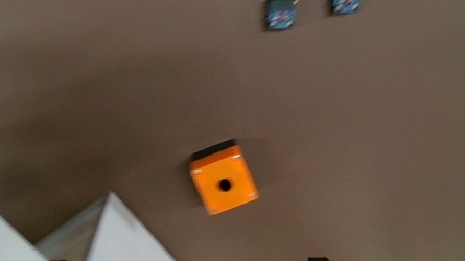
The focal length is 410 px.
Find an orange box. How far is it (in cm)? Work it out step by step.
Location: (218, 169)
Edge pixels: (197, 188), (247, 167)
Size in the image = √((247 − 197)² + (188 − 167)²) = 54 px
Actual size ≈ 7.7 cm
Distance from the camera = focal length × actual size ÷ size in the image = 410 × 7.7 ÷ 54 = 58.5 cm
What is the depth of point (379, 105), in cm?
62.0
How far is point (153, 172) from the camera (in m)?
0.631
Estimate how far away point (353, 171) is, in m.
0.652
